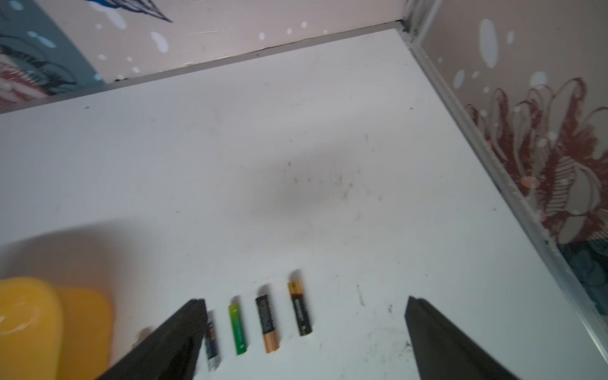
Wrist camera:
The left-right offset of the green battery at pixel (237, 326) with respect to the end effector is seven centimetres left.
